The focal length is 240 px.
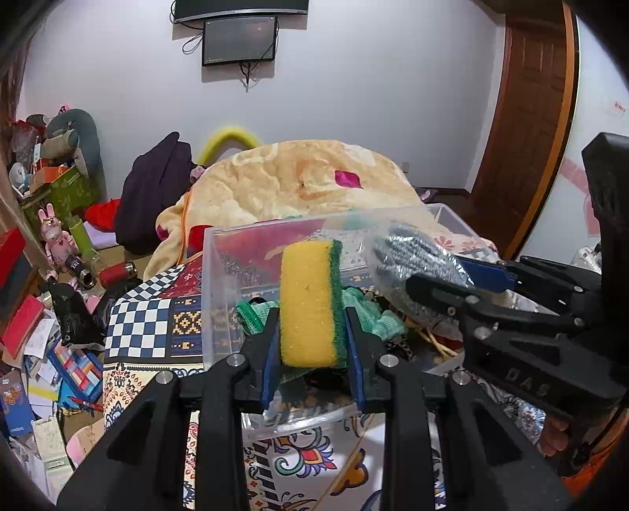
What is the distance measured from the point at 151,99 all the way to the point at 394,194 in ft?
4.599

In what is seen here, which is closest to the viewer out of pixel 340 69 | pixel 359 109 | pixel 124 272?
pixel 124 272

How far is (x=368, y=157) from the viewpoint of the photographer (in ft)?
2.575

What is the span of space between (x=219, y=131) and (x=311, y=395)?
1.457 meters

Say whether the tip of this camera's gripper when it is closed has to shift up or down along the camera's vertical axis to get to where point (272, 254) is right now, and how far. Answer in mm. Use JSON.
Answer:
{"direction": "up", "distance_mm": 35}

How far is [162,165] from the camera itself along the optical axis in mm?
630

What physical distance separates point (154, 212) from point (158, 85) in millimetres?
993

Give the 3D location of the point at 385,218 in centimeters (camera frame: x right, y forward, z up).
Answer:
(7.1, 23.5, 3.5)

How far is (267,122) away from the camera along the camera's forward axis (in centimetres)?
127.9

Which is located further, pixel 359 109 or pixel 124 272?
pixel 359 109

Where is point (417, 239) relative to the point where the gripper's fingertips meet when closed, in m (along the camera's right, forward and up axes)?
(0.069, 0.023, 0.044)

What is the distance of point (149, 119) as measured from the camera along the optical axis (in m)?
1.006

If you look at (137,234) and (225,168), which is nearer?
(137,234)

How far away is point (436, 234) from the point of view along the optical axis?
0.261 m

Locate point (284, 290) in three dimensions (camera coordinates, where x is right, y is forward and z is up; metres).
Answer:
(-0.014, 0.112, -0.017)

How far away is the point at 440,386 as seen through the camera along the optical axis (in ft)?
0.212

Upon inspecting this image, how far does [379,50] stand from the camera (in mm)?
1081

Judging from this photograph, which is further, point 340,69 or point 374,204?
point 340,69

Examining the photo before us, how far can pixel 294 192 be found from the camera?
65.6 cm

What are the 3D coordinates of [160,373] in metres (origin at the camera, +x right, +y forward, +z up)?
(-0.054, 0.064, -0.042)

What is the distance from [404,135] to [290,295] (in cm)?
182.4

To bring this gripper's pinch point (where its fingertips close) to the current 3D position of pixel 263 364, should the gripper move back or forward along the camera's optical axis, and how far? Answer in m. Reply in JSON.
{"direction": "back", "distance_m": 0.052}

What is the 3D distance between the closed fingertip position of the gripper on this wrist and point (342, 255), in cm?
12.0

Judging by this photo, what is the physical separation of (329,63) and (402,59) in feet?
1.727

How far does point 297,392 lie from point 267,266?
118 mm

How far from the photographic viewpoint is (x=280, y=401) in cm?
16.1

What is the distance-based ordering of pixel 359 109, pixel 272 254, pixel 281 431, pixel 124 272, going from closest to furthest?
pixel 281 431 < pixel 272 254 < pixel 124 272 < pixel 359 109
